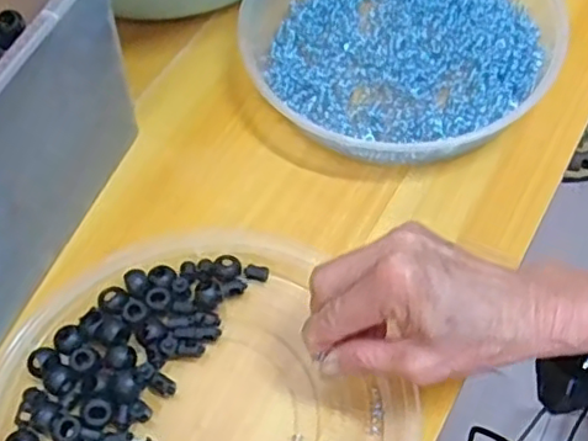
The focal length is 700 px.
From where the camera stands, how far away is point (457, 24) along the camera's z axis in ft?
1.72

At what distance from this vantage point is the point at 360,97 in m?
0.50

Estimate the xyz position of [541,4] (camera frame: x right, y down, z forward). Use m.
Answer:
(0.181, -0.158, 0.506)

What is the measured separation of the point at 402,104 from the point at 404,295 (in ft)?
0.75

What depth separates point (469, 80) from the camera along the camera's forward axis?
498 millimetres

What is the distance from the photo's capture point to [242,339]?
421mm

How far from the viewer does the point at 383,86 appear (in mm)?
505

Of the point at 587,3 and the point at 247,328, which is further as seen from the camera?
the point at 587,3

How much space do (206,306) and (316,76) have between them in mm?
191

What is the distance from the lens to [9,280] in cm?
42.3

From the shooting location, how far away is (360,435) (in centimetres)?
37.9

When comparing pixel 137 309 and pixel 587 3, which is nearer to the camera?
pixel 137 309

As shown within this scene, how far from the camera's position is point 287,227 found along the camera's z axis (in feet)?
1.57

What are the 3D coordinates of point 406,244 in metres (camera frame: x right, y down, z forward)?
(0.051, 0.011, 0.314)

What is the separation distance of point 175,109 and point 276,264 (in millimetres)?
174

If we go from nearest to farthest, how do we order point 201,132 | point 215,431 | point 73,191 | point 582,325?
1. point 582,325
2. point 215,431
3. point 73,191
4. point 201,132

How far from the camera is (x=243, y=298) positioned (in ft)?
1.44

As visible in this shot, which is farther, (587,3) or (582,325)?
(587,3)

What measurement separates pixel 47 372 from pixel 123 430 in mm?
57

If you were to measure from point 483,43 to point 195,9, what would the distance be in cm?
22.8

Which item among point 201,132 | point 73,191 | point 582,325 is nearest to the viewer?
point 582,325

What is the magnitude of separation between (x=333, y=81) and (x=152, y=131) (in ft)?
0.46

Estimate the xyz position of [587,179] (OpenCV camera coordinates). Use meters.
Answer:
(0.445, -0.063, 1.025)
